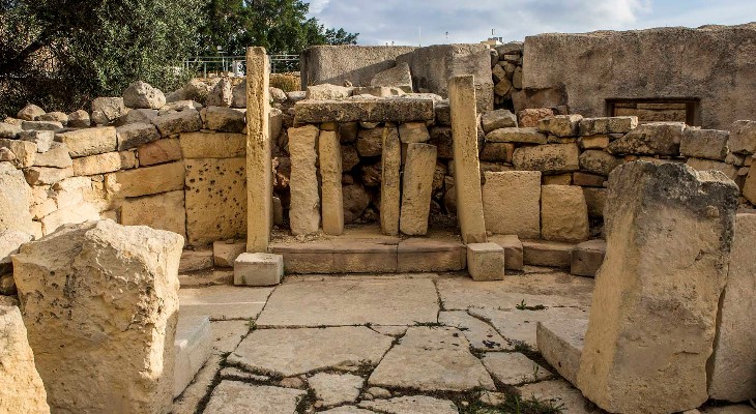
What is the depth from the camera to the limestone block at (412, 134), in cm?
584.8
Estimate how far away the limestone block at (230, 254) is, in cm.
568.4
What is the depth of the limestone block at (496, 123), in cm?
618.8
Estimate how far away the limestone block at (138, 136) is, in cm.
558.6
